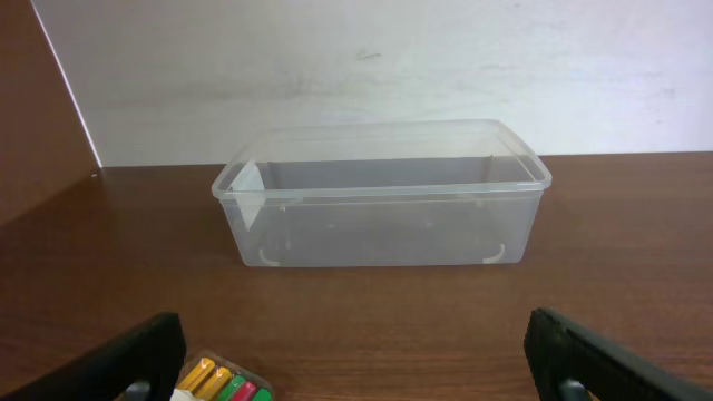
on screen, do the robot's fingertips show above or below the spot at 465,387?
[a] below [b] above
[b]
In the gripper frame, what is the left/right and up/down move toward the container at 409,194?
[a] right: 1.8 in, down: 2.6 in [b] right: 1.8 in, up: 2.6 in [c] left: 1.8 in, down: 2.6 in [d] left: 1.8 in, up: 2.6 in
[a]
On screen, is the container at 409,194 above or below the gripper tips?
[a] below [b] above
[b]
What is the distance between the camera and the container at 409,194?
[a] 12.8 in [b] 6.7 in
[a]
